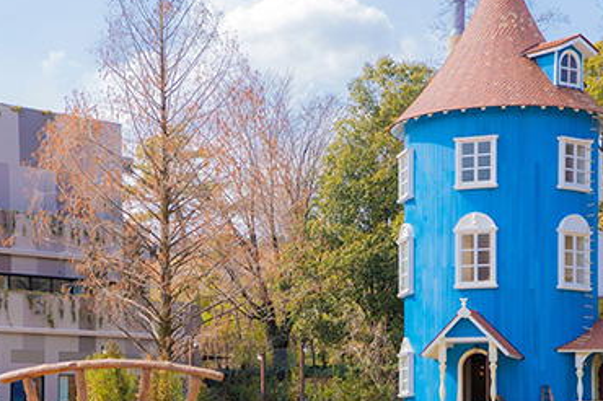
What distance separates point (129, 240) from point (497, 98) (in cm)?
1011

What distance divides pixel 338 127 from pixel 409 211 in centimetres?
966

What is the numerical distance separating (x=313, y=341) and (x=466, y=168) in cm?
1135

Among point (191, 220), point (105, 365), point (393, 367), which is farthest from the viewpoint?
point (393, 367)

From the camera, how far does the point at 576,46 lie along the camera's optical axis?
30348mm

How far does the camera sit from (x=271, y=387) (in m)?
40.1

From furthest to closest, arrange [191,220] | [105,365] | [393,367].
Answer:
[393,367] → [191,220] → [105,365]

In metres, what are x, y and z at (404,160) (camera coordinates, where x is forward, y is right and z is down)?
(31.48, 2.86, -1.10)

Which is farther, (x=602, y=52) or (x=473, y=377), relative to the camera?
(x=602, y=52)

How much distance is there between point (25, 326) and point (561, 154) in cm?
2137

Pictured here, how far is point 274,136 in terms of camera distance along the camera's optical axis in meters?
42.7

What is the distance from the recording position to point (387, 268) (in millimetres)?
36576

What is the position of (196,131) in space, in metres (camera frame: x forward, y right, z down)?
(28.01, -2.56, -1.69)

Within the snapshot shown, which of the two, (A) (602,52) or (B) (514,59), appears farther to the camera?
(A) (602,52)

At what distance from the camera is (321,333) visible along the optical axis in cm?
3741

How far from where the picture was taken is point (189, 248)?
1093 inches

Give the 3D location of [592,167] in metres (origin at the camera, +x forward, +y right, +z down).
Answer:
(30.32, 7.80, -0.90)

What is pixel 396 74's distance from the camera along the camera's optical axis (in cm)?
3987

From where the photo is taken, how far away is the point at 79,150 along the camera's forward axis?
2918 cm

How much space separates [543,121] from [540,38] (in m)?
3.39

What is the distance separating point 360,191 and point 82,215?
1047 cm

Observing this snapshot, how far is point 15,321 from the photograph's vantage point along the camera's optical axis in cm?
4112

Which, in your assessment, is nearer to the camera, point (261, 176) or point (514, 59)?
point (514, 59)
